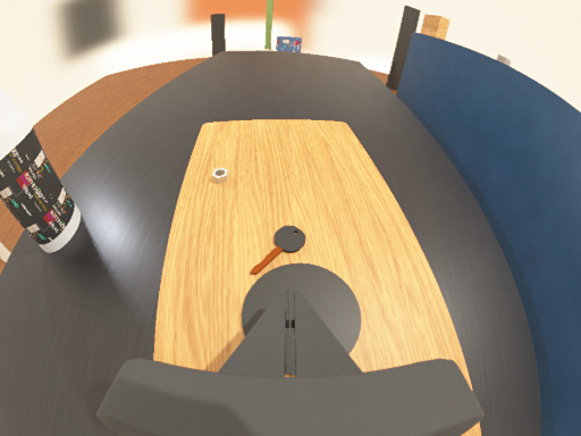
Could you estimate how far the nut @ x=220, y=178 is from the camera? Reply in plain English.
Depth: 234 millimetres.
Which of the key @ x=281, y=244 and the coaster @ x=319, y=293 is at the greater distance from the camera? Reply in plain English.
The key is the more distant one.
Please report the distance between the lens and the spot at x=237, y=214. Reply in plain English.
It's roughly 212 millimetres from the lens.
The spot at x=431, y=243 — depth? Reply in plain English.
That's 208 millimetres.
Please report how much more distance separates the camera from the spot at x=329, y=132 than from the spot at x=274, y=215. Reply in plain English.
The gap is 117 millimetres.
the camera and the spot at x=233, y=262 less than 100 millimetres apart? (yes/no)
No.
